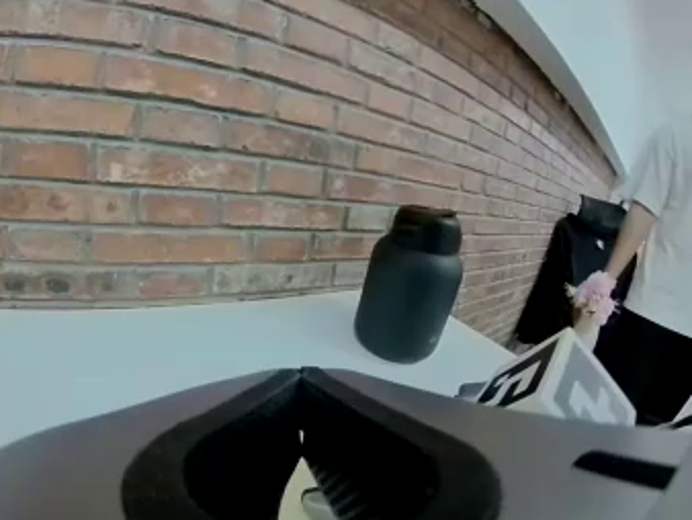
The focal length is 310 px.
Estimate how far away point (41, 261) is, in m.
0.34
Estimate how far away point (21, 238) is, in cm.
32.3
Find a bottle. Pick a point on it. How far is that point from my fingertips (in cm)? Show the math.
Where the fingertips would meet: pixel (322, 370), depth ≈ 11.0 cm
Bottle: pixel (414, 275), depth ≈ 38.7 cm
Ahead = object depth - fingertip depth = 38.7 - 11.0 = 27.7 cm
Right of the fingertips ≈ 13.9 cm
Down from the fingertips ≈ 0.8 cm
Straight-line distance = √(ahead² + right² + down²) = √(27.7² + 13.9² + 0.8²) = 31.0 cm
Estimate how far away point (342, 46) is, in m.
0.47
